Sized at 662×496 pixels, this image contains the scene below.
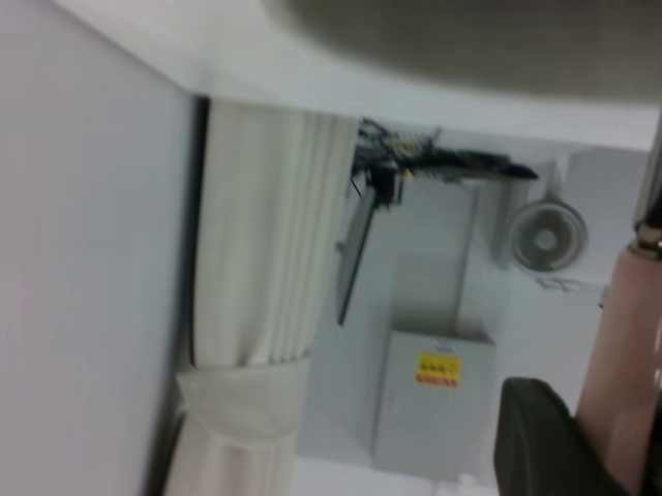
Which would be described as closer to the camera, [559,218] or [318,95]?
[318,95]

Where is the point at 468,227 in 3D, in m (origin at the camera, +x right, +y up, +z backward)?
(0.742, 0.132, -3.279)

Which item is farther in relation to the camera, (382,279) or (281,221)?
(382,279)

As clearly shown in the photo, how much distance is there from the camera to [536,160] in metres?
1.629

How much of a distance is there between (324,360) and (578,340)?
1.311m

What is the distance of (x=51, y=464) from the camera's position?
0.522 meters

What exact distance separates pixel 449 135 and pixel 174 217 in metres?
0.841

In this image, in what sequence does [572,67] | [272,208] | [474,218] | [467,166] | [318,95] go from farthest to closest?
1. [474,218]
2. [467,166]
3. [272,208]
4. [318,95]
5. [572,67]

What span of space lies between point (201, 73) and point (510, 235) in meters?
2.582

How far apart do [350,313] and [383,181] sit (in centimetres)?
127.1

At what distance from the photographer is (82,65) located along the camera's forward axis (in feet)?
1.517

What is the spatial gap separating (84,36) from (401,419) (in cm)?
307.7

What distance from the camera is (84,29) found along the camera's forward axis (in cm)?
45.9

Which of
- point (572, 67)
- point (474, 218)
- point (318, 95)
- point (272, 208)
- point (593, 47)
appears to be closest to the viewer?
point (593, 47)

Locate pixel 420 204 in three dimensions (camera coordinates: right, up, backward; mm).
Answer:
(500, 259, -3308)

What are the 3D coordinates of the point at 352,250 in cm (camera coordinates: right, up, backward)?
(8.0, 0.8, -186.4)

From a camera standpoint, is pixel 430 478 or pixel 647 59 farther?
pixel 430 478

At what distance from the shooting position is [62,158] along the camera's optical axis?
455 mm

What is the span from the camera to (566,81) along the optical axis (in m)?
0.422

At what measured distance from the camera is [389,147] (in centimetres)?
167.2

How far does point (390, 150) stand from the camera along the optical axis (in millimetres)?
1737

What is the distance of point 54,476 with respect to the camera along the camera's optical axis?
53.3 centimetres

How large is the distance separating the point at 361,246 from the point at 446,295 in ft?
5.374
